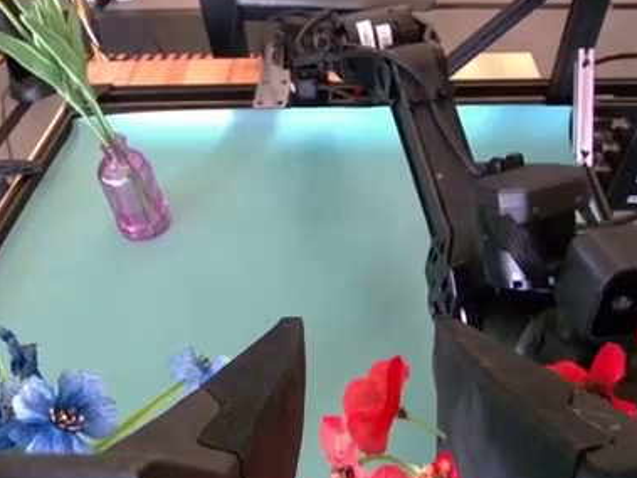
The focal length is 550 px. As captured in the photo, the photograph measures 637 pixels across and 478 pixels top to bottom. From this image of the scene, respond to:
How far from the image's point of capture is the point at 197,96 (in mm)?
852

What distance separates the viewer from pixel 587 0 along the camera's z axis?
66.7 centimetres

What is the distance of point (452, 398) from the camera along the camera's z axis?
0.093 metres

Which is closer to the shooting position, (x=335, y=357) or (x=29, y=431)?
(x=29, y=431)

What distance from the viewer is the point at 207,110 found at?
800 mm

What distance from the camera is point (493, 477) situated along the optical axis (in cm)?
7.8

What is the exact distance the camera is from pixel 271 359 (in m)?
0.085

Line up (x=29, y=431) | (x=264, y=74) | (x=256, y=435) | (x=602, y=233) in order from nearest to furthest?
(x=256, y=435) < (x=29, y=431) < (x=602, y=233) < (x=264, y=74)

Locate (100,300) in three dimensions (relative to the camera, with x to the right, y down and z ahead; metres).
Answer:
(-0.245, 0.069, 0.608)

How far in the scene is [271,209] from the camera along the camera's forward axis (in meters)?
0.686

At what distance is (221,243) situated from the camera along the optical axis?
25.76 inches

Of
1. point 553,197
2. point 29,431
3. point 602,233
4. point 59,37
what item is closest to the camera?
point 29,431

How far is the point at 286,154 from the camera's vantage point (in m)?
0.754

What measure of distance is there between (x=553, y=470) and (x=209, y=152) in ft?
2.440

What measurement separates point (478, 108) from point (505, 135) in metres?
0.053

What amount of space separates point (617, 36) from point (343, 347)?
2.793 metres

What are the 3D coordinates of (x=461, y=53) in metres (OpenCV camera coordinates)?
(0.194, -0.253, 0.740)

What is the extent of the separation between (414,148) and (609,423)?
14.01 inches

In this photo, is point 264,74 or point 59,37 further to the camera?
point 264,74

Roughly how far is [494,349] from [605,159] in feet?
2.911

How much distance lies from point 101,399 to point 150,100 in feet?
2.412

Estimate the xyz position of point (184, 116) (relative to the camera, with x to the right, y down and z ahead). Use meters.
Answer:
(-0.196, -0.178, 0.797)

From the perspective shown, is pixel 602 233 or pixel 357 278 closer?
pixel 602 233
